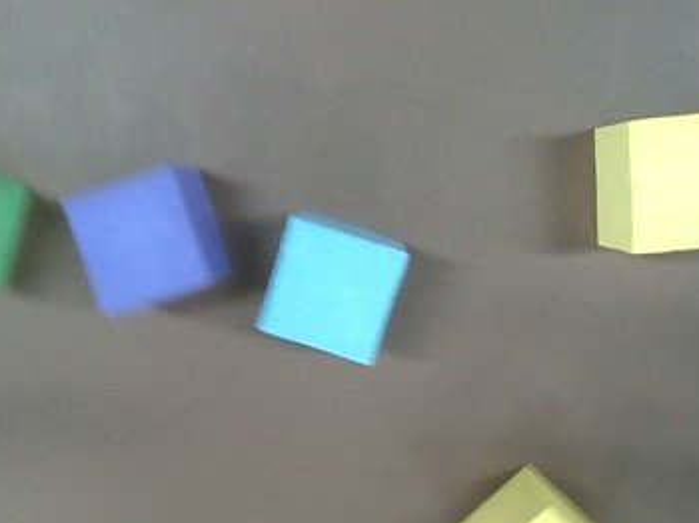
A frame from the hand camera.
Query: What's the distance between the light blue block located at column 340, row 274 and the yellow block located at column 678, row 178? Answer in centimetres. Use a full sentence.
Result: The Euclidean distance from the light blue block located at column 340, row 274 to the yellow block located at column 678, row 178 measures 16.3 centimetres.
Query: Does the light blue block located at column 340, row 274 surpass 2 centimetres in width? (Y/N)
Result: Y
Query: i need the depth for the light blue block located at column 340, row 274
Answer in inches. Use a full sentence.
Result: Along the camera's viewing axis, the light blue block located at column 340, row 274 is 14.9 inches out.
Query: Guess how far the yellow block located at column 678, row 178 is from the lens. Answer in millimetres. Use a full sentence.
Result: The yellow block located at column 678, row 178 appears at a camera distance of 357 millimetres.
